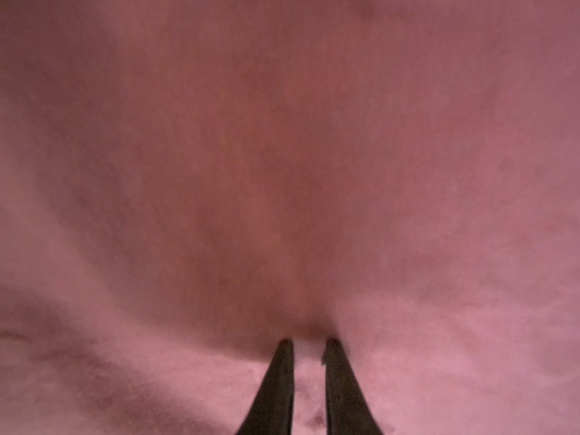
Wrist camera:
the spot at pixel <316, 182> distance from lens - 0.072 meters
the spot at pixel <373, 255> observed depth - 0.080 meters
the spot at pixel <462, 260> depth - 0.078 meters
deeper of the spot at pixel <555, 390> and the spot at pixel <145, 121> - the spot at pixel <555, 390>
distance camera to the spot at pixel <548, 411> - 0.103 meters
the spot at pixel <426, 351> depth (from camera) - 0.094 meters
